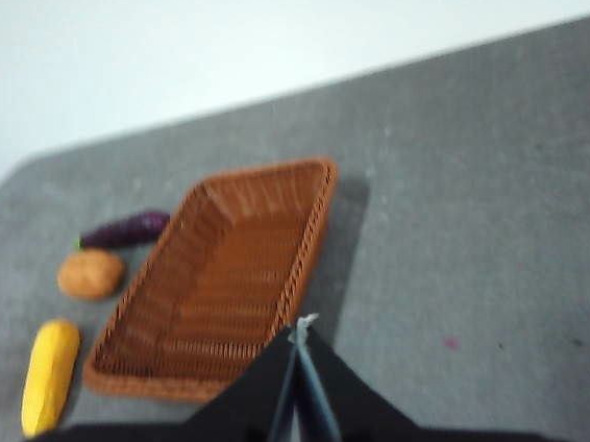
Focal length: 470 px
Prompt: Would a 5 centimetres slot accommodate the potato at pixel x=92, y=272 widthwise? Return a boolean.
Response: false

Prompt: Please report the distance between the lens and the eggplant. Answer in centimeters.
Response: Around 61.6 centimetres.

